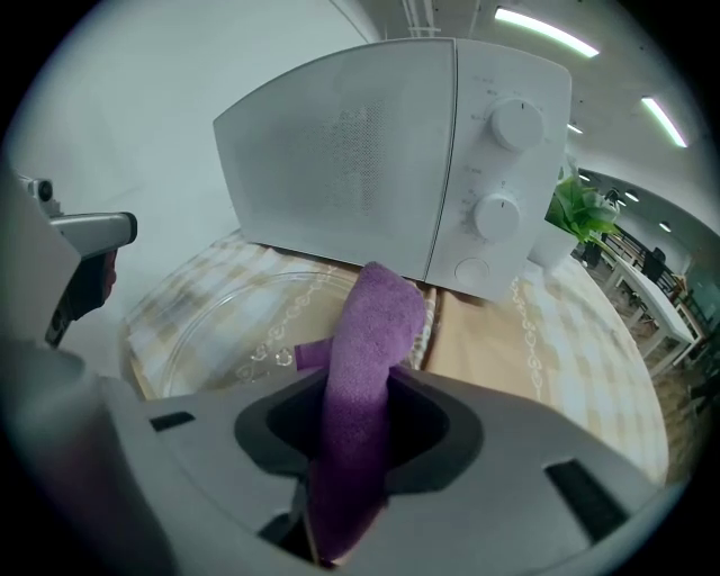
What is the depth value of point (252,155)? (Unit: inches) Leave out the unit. 7.3
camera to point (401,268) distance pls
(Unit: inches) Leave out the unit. 8.0
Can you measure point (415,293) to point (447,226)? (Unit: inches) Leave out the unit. 3.4
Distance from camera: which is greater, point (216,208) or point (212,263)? point (216,208)
